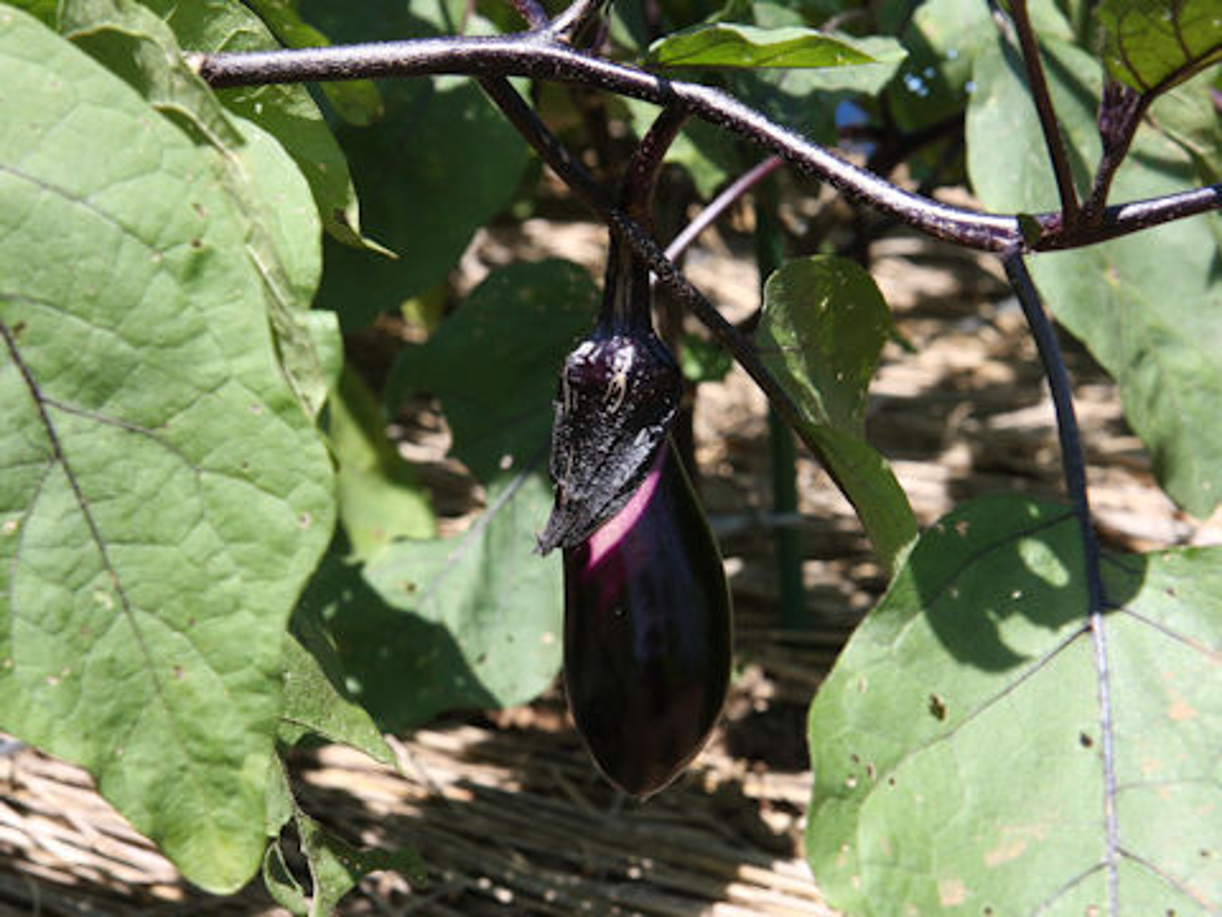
- longest side of the eggplant near (635, 551): 0.161 meters
- the green leaf near (836, 380) maximum length: 0.092 meters
- estimated 3D distance, the green leaf near (836, 380) to the curved branch near (614, 80): 0.134 meters
- gripper opening for the eggplant near (635, 551): 0.051 meters
